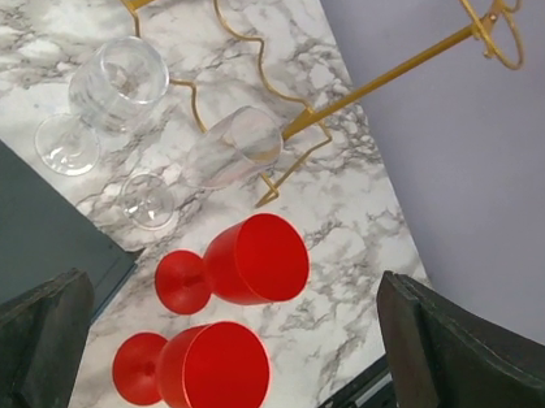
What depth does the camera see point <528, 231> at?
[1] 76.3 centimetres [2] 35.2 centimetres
1

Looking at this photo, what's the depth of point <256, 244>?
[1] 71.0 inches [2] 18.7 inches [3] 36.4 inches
2

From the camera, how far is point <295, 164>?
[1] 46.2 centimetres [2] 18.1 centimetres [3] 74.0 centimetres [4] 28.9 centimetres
3

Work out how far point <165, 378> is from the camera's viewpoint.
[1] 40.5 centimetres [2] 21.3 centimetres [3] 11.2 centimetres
1

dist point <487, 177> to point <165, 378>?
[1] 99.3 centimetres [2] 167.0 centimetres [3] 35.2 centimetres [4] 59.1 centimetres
4

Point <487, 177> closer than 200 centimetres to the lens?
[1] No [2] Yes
2

